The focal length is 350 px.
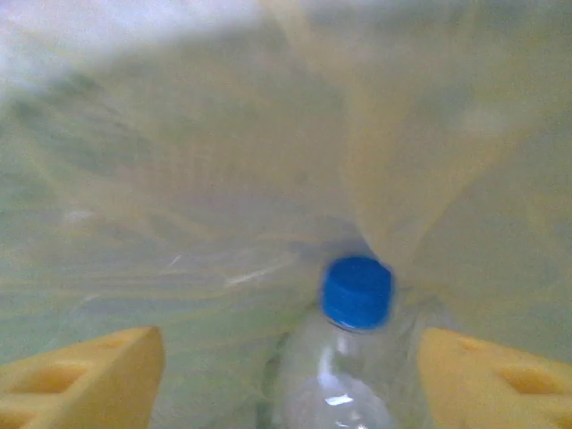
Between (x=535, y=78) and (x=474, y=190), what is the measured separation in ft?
0.354

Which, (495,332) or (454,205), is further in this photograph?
(454,205)

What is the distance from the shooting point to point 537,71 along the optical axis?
28.8 centimetres

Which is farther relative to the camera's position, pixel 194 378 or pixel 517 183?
pixel 194 378

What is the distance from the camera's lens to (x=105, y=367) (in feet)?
0.224

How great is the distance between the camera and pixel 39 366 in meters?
0.070

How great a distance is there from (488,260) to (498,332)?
0.053 m

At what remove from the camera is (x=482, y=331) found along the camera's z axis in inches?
10.25

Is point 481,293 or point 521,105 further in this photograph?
point 521,105

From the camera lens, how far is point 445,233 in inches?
11.16

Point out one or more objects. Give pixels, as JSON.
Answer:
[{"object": "blue-capped bottle", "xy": [356, 295]}]

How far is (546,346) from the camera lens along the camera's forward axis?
0.245 meters

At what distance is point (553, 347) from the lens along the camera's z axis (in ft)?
0.798

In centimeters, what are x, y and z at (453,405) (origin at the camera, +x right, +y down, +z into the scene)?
(3.6, 4.2, 7.5)

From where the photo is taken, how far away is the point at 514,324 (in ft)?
0.834

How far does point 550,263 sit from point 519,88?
146mm

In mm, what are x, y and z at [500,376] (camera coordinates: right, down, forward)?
(41, 32, 67)

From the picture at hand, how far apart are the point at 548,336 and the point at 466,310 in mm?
53
